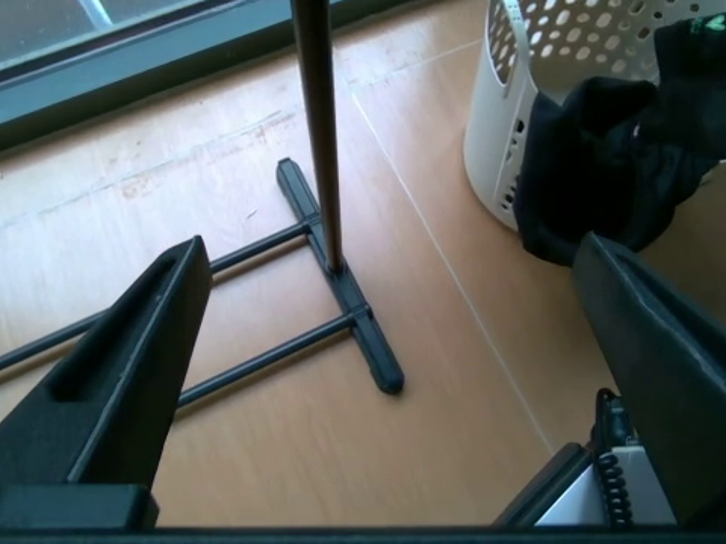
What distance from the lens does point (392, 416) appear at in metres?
0.64

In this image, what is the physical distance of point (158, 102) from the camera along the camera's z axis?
77.9 centimetres

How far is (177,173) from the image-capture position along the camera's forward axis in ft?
2.42

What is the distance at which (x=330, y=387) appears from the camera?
25.44 inches

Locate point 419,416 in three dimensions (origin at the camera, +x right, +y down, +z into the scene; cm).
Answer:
(7.3, 18.7, 63.7)

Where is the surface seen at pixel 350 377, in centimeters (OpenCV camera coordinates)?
(-1.7, 13.9, 65.1)

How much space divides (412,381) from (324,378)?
0.380 ft

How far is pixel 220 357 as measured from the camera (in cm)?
65.4

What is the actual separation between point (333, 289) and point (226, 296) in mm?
150

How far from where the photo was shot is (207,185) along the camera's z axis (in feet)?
2.40

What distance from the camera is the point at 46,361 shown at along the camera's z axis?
0.64 m

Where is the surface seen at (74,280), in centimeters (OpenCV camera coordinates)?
(-40.3, 1.2, 68.0)

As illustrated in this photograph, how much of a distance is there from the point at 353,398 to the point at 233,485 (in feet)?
0.60

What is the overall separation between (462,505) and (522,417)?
0.14 m

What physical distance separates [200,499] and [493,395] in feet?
1.29

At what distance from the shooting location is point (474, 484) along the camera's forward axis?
609 mm

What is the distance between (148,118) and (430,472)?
2.184 feet

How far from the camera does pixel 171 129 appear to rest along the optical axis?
2.502 feet
